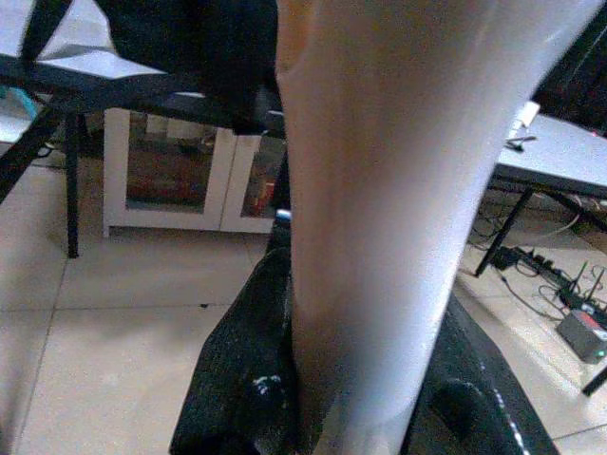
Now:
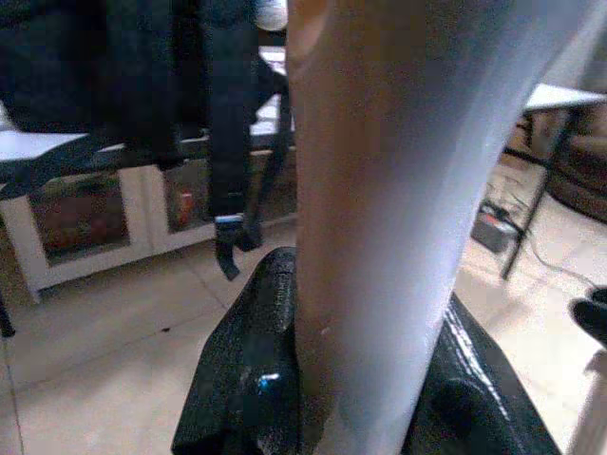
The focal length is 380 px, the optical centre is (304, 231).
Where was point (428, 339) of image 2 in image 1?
on the gripper
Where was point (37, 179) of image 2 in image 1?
[102, 99]
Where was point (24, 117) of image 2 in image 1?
[121, 41]
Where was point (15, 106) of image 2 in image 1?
[115, 26]
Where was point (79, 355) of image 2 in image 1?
[120, 298]
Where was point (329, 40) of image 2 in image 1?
on the gripper
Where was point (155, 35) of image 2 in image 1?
out of view
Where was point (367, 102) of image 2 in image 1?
on the gripper
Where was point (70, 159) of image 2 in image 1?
[145, 91]
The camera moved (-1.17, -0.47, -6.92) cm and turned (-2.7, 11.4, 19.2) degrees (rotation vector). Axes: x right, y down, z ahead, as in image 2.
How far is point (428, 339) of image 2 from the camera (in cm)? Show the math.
In image 1: it moves with the camera, so can't triangulate
Depth ≈ 5.7 cm
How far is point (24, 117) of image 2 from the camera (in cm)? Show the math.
In image 1: (121, 41)
Lens distortion: small
With the camera's turn undone = (121, 41) rotated by (2.7, -11.4, -19.2) degrees = (-57, 86)
Parallax in x = -57 - 24 = -81 px
Pixels from centre = -57 - 304 = -361 px
Depth = (focal length · move right - pixels from centre · move ahead) / parallax = (380 · (-1.17) - (-361) · (-6.92)) / (-81) = (-444.6 - 2498.12) / (-81) = -2942.72 / (-81) = 36.3 cm
